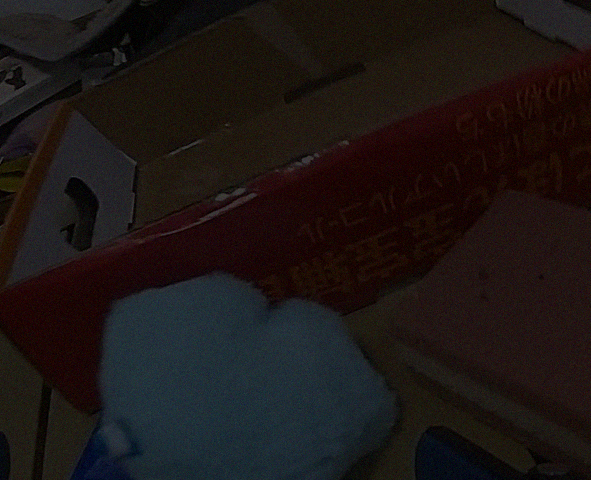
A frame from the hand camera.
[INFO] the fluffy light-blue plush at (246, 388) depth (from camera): 0.163m
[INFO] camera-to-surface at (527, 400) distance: 0.157m
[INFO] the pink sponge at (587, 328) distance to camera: 0.160m
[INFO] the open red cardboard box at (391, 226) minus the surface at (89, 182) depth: -0.137m
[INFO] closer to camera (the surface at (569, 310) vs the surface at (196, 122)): the surface at (569, 310)
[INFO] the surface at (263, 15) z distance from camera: 0.403m
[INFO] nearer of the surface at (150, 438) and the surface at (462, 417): the surface at (150, 438)
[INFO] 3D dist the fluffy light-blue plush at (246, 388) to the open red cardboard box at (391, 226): 0.090m
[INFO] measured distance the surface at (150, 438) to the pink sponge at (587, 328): 0.120m
